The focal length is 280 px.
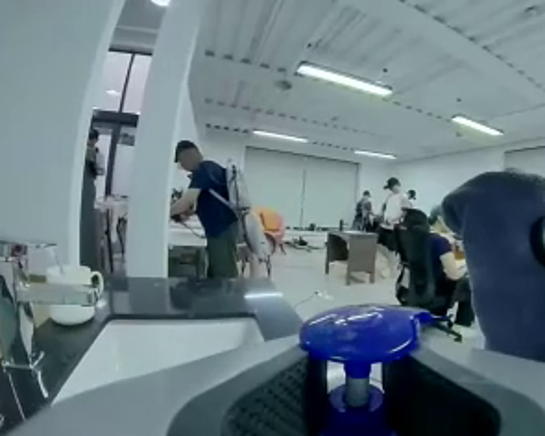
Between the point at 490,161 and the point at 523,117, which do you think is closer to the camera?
the point at 523,117

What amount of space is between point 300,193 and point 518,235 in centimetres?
457.5

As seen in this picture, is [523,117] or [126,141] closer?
[523,117]

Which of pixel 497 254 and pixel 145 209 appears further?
pixel 145 209

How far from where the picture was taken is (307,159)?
4589 millimetres

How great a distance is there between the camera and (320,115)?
165.01 inches

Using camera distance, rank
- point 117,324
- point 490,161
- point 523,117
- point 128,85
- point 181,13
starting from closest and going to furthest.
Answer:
point 117,324 < point 181,13 < point 523,117 < point 490,161 < point 128,85

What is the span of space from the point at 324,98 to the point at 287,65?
0.819m

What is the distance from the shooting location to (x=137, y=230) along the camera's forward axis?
1.772m

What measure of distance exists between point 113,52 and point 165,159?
246.12 inches

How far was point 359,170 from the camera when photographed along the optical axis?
462.8cm

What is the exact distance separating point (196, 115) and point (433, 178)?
4.152 metres

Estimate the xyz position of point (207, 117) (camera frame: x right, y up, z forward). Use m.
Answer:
(-1.105, 1.621, 4.499)

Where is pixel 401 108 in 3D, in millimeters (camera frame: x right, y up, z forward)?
(1919, 1703, 3720)

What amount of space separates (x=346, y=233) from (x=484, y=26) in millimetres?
2999

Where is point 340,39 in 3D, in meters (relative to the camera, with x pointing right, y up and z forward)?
(0.618, 1.836, 2.462)

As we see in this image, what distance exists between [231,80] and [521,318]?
13.378ft

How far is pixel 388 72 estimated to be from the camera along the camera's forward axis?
2.887m

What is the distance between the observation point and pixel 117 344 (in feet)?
1.567

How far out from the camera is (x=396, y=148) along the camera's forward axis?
4.177m

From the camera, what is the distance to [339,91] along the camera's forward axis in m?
3.472

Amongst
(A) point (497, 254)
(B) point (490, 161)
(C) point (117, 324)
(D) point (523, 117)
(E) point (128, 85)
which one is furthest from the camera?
(E) point (128, 85)

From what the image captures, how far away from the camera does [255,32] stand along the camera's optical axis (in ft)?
8.529
